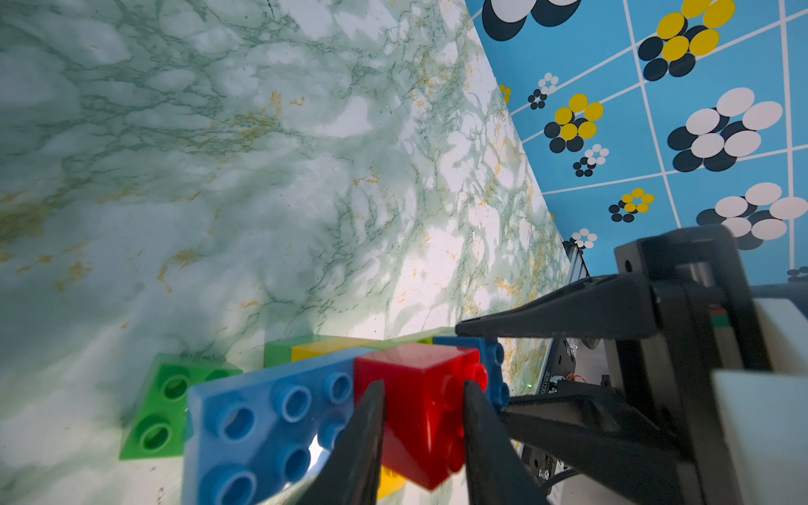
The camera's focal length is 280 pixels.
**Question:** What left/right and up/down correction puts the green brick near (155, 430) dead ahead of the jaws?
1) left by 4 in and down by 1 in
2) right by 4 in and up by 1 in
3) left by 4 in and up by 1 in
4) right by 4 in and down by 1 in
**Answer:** 1

